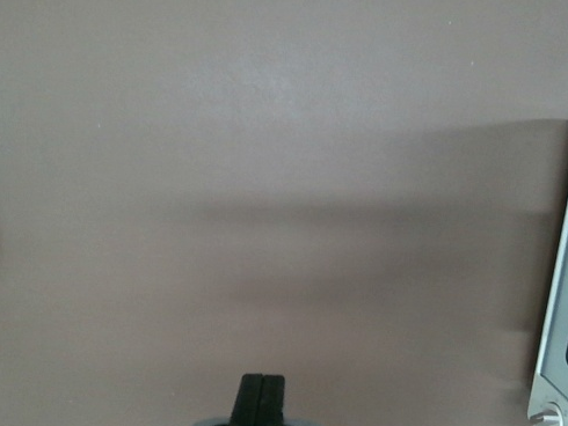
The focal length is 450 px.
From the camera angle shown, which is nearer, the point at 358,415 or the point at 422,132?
the point at 422,132

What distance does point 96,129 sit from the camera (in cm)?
51.2

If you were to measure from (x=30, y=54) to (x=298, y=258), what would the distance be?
1.220 ft

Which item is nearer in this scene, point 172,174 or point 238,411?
point 238,411

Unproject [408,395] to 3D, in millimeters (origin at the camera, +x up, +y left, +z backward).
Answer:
(-233, -159, -550)

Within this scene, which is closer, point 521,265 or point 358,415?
point 521,265

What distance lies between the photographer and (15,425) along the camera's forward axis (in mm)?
571

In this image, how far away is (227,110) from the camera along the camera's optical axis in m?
0.51

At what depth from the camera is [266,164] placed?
0.51 meters

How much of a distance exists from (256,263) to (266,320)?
72mm

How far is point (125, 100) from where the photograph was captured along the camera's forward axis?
19.94 inches

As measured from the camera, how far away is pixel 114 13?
49.4 centimetres

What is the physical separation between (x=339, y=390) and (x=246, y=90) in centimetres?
38.0

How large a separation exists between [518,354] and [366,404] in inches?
7.89

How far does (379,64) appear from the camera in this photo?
493 mm

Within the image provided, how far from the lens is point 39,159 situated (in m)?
0.52

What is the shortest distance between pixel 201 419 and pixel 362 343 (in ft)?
0.76

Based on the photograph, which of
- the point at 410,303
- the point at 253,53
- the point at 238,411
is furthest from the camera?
the point at 410,303

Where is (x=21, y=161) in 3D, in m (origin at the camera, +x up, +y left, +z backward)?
(0.058, 0.300, -0.520)

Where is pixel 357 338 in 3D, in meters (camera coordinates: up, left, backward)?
(-0.155, -0.091, -0.540)

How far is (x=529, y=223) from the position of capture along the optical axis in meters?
0.51

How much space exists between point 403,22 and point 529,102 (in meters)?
0.17

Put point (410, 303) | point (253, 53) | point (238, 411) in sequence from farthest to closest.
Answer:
point (410, 303) > point (253, 53) > point (238, 411)
